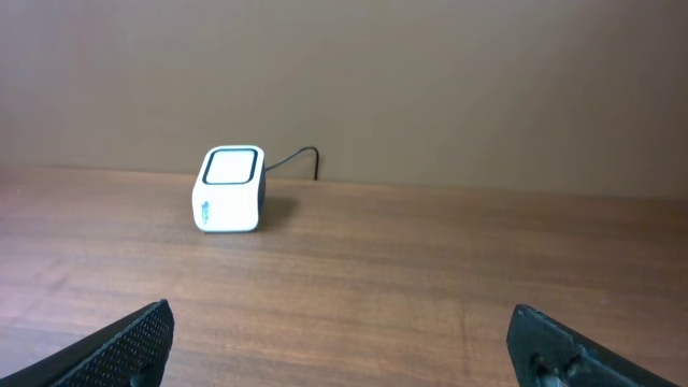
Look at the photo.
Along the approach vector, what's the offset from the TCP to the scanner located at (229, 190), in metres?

0.355

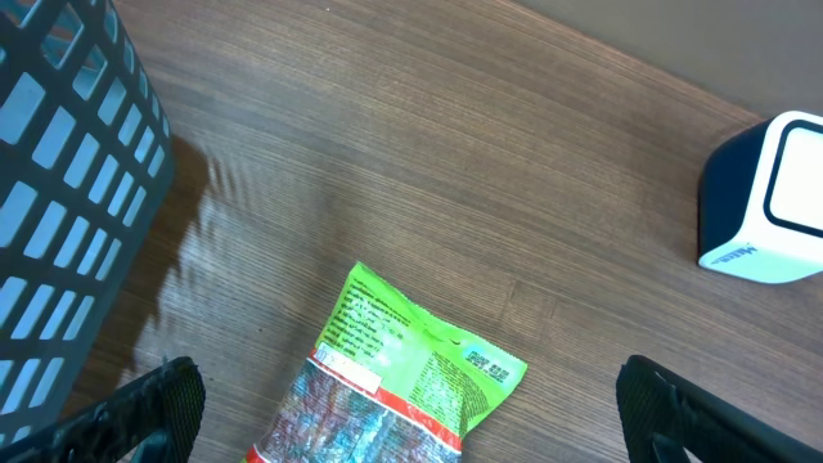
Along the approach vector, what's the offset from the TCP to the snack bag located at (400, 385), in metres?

0.128

